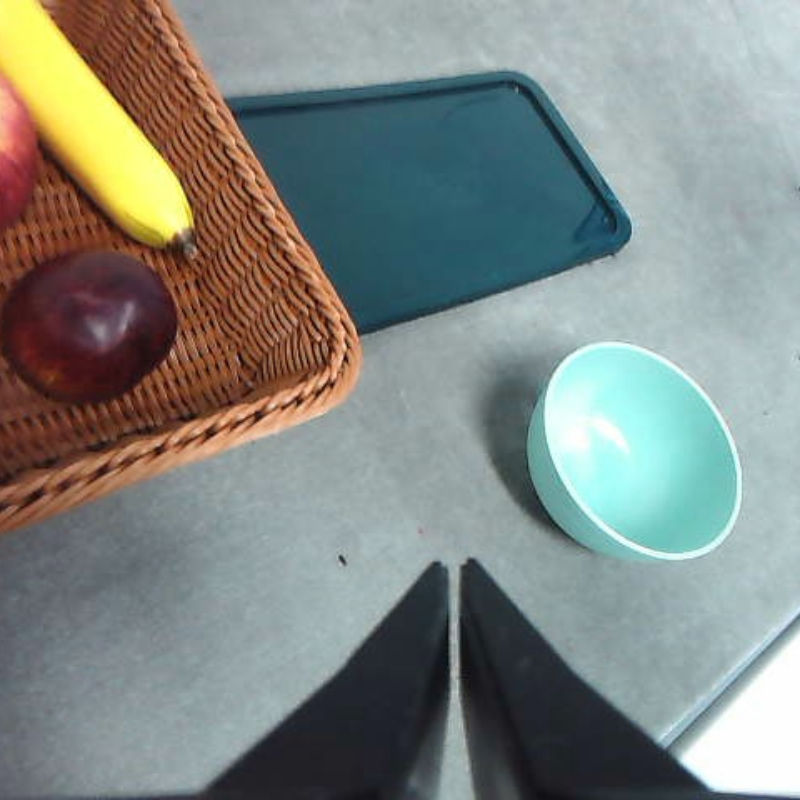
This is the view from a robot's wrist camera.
What's the hand-relative offset to the banana (mm)? Just the number. Count right and down and forward as positive.
-171, -71, 260
fingers to the teal bowl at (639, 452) how far
In mm, please. Just the number.
345
how far in front of the tool tip is the wicker basket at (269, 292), along the approach
In mm, please. Just the number.
244
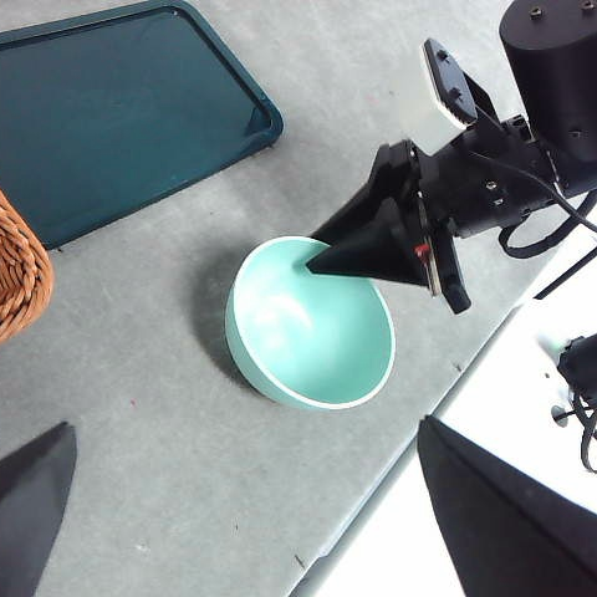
What's the hand-relative offset to the dark teal tray at (92, 112) (mm)? Just the number. Positive means right and down and forward.
-117, -54, 335
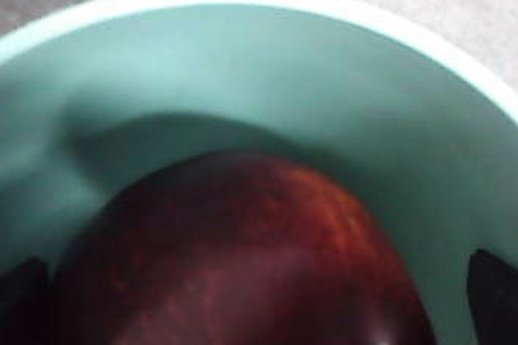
What's the hand-relative offset to the green bowl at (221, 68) (mm)? Just the number. Use signs: + is right and down and forward.
-8, -34, 13
